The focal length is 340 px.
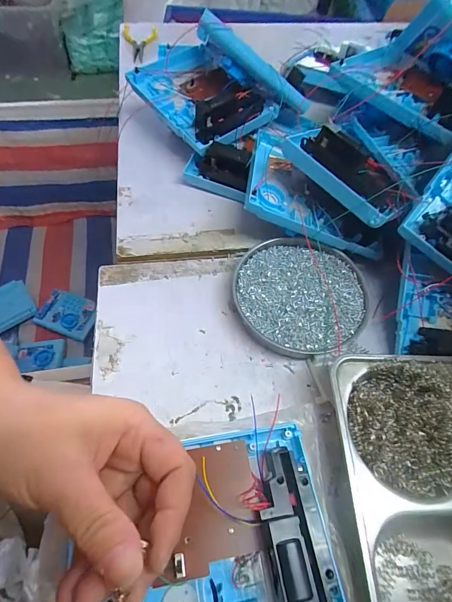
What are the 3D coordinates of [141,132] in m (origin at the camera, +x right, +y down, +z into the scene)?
(-0.112, -0.225, 0.456)

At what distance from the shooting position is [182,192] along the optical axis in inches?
17.12

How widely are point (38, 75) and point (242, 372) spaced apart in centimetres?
213.2

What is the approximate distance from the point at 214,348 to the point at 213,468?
0.381 ft

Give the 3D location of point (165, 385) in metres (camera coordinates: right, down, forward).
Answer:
(-0.055, 0.077, 0.311)

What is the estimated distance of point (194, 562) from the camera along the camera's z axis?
0.215 metres

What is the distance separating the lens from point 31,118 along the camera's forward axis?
962 millimetres

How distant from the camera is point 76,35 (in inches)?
64.77

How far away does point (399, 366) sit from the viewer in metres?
0.288

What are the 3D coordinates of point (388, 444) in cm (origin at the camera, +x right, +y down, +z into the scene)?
(12.3, 10.9, 26.0)

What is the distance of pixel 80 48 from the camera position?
5.517 feet

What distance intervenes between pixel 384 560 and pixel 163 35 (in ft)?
2.882

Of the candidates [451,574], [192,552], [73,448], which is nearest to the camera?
[73,448]

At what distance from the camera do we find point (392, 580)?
242 millimetres

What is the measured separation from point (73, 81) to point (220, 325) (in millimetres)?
1942

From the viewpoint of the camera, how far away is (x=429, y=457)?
10.09 inches

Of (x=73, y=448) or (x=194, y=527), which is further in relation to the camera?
(x=194, y=527)

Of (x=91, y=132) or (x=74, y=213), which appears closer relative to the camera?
(x=91, y=132)

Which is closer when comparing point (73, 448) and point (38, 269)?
point (73, 448)

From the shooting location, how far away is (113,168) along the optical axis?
109.9 centimetres

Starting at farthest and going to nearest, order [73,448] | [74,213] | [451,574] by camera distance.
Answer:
[74,213]
[451,574]
[73,448]

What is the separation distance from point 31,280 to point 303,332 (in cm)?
132.7

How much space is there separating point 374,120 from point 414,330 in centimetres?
26.2
